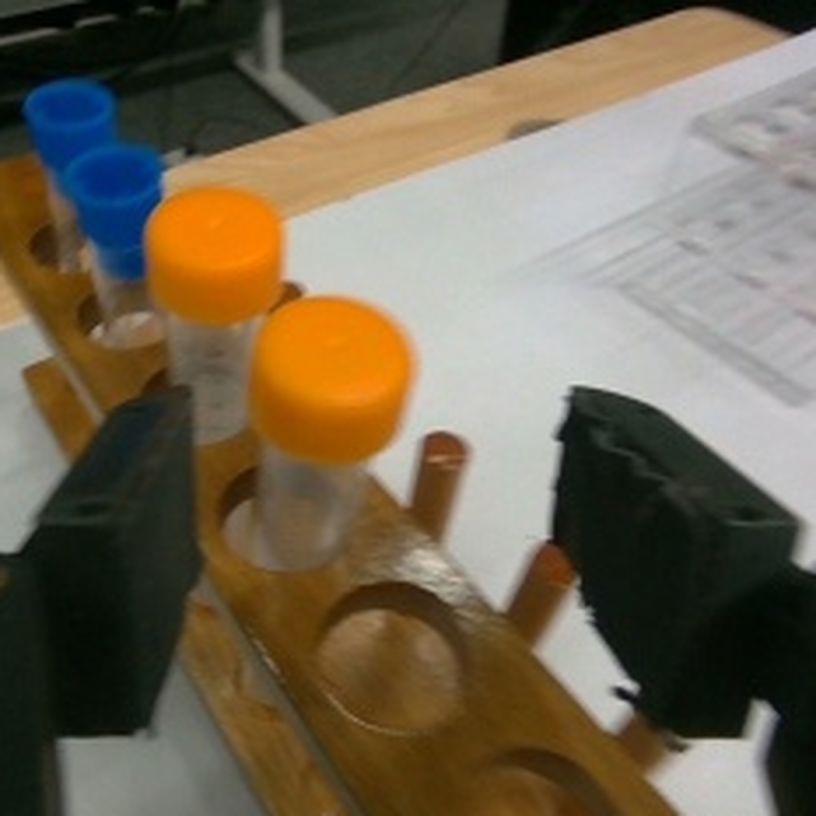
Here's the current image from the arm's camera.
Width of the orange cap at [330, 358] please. Measured across, the orange cap at [330, 358] comes to 2 cm.
